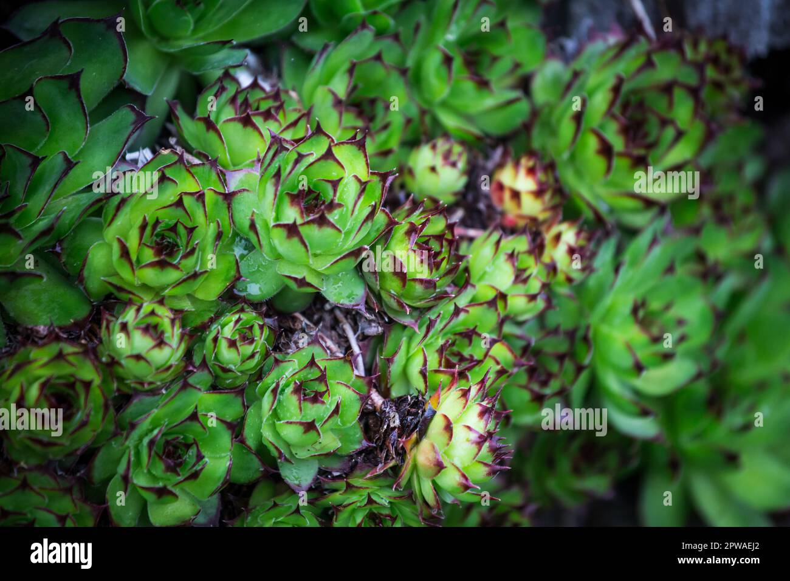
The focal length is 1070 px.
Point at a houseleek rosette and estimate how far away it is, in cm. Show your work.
Location: (647, 326)
Endpoints: (637, 436), (658, 220)
Size in pixels = sqrt((658 - 637)^2 + (436 - 220)^2) = 217 px
True size ≈ 7.6 cm
Depth = focal length * true size / size in pixels = 1070 * 7.6 / 217 = 37.5 cm
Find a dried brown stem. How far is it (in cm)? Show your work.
Location: (352, 342)
Endpoints: (337, 309), (363, 375)
Size in pixels = sqrt((363 - 337)^2 + (375 - 309)^2) = 71 px
True size ≈ 2.1 cm
Depth = focal length * true size / size in pixels = 1070 * 2.1 / 71 = 31.6 cm
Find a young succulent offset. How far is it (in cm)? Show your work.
Location: (307, 413)
Endpoints: (288, 483), (323, 349)
Size in pixels = sqrt((323 - 288)^2 + (483 - 349)^2) = 138 px
True size ≈ 3.9 cm
Depth = focal length * true size / size in pixels = 1070 * 3.9 / 138 = 30.2 cm
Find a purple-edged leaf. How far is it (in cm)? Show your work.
Location: (103, 147)
Endpoints: (58, 197), (137, 108)
Size in pixels = sqrt((137 - 58)^2 + (197 - 108)^2) = 119 px
True size ≈ 3.4 cm
Depth = focal length * true size / size in pixels = 1070 * 3.4 / 119 = 30.6 cm
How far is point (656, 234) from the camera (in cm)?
37.6
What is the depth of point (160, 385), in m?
0.30
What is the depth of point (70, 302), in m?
0.30
